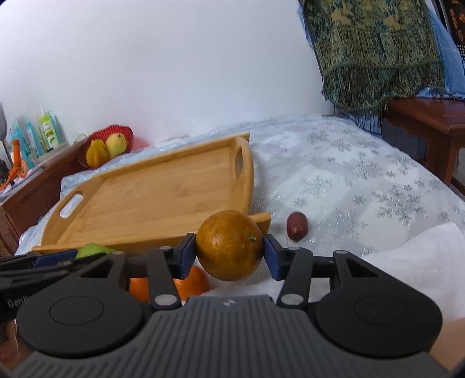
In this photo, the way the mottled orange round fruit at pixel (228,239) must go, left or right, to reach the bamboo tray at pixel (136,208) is left.
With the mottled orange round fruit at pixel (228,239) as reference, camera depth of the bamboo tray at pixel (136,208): farther.
